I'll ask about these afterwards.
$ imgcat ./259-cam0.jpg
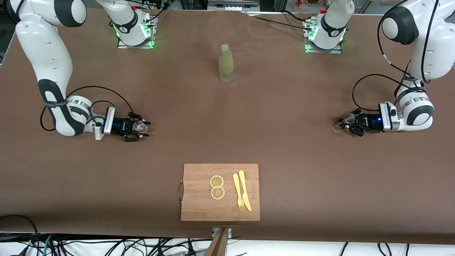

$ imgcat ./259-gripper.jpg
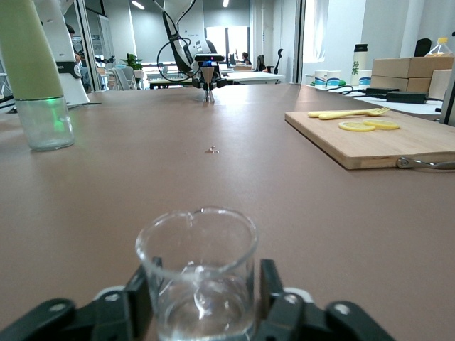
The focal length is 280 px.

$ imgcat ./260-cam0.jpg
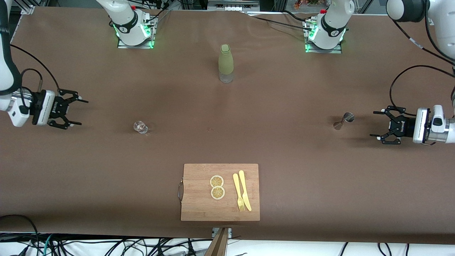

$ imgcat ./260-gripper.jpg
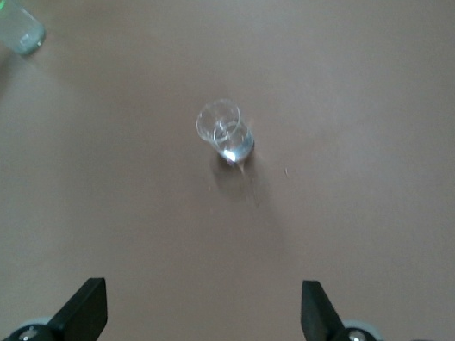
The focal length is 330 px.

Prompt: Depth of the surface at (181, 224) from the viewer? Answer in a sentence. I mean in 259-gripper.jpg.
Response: The surface at (181, 224) appears at a camera distance of 20.5 cm.

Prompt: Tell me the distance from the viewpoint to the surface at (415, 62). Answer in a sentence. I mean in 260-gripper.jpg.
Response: The surface at (415, 62) appears at a camera distance of 35.5 cm.

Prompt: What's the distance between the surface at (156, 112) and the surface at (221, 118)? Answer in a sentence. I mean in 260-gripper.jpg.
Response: Between the surface at (156, 112) and the surface at (221, 118), the distance is 10.0 cm.

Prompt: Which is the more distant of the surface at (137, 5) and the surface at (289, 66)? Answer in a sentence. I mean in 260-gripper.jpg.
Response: Between the surface at (137, 5) and the surface at (289, 66), the greater distance from the camera belongs to the surface at (137, 5).

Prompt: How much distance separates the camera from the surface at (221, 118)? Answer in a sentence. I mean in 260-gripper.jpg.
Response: The picture puts the surface at (221, 118) at a depth of 41.4 cm.

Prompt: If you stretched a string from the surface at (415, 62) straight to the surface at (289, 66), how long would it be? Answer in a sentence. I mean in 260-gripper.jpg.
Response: Taking depth into account, the surface at (415, 62) and the surface at (289, 66) are 13.9 cm apart.

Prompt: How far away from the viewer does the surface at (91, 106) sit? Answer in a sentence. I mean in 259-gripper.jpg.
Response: From where the picture was taken, the surface at (91, 106) is about 94.4 cm away.

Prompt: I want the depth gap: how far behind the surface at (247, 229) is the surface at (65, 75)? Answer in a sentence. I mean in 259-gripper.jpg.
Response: The distance from the camera to the surface at (65, 75) minus the distance to the surface at (247, 229) comes out to 69.3 cm.

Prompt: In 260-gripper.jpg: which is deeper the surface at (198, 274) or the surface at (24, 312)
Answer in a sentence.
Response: Of the two, the surface at (198, 274) and the surface at (24, 312), the farther is the surface at (24, 312).

